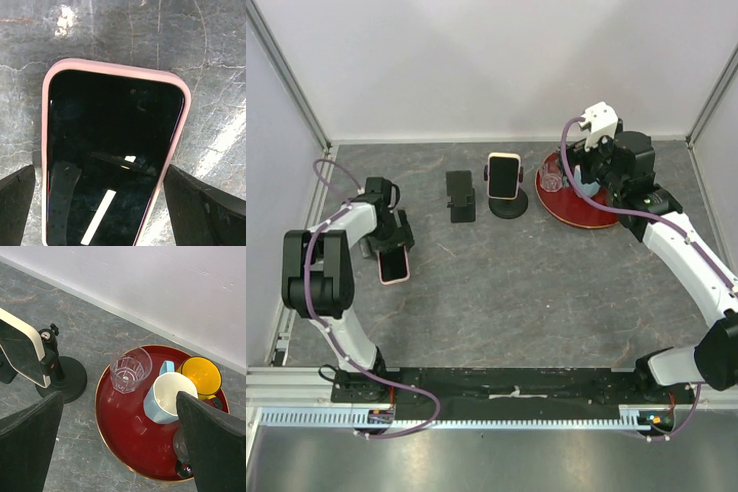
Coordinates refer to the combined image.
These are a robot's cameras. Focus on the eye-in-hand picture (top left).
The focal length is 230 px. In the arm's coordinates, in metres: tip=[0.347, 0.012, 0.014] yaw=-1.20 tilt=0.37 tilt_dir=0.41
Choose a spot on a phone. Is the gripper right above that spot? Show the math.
Phone: at (112, 153)
Spot straight below the gripper: (98, 170)
Error right in the picture ≈ 0.008 m
Error up in the picture ≈ 0.018 m
Picture right, in the arm's axes = (cos(yaw), sin(yaw)) = (cos(-1.20), sin(-1.20)) = (0.362, -0.932)
Picture up, in the arm's axes = (-sin(yaw), cos(yaw)) = (0.932, 0.362)
Move = error right * picture right + error up * picture up = 0.008 * (0.362, -0.932) + 0.018 * (0.932, 0.362) = (0.020, -0.001) m
Target = tip + move = (0.347, 0.012) + (0.020, -0.001) = (0.367, 0.011) m
Length of the move = sqrt(0.020^2 + (-0.001)^2) = 0.02002 m
Lined up (within 0.02 m)? 0.02002 >= 0.02, so no
